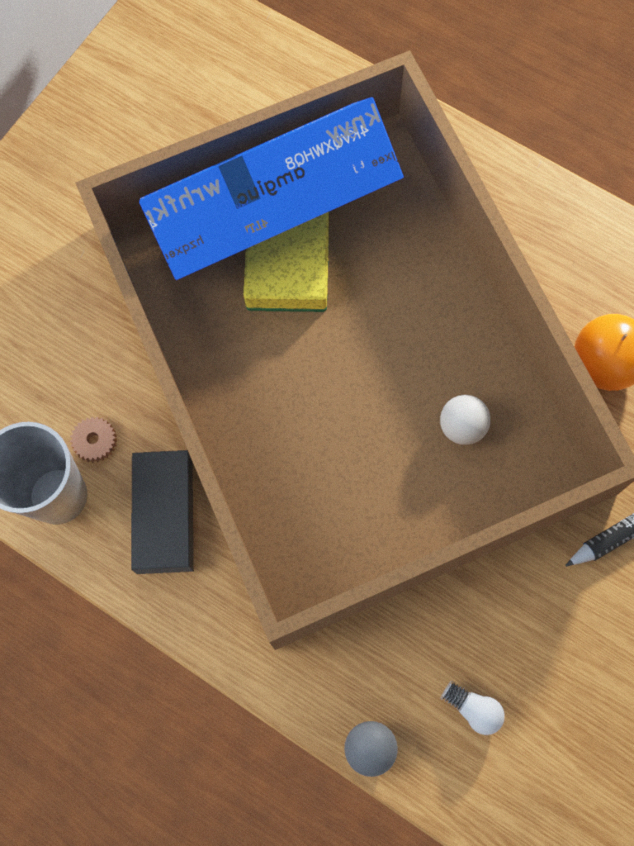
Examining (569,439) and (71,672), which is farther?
(71,672)

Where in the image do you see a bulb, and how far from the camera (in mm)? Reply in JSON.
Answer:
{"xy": [475, 709], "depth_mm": 755}

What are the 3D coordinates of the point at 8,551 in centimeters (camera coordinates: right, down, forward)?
(-49.7, 20.7, 164.9)

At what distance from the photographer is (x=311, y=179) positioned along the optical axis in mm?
795

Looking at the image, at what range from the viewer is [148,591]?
0.808 metres

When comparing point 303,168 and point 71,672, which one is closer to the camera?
point 303,168

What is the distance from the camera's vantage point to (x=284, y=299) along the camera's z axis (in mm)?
846

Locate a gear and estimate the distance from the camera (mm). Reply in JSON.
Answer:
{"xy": [89, 431], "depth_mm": 837}

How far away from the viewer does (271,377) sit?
33.63 inches

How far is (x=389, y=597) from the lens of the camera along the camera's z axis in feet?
2.613

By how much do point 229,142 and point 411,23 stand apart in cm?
121.6

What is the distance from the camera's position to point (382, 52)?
1906mm

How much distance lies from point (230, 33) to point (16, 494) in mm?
474

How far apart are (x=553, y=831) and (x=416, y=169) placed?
554 millimetres

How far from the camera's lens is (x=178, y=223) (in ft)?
2.583

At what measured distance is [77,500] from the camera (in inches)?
31.24

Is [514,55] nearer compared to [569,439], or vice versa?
[569,439]

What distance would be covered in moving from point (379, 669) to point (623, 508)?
0.234 meters

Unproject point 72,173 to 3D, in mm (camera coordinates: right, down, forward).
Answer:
(-219, -223, 916)
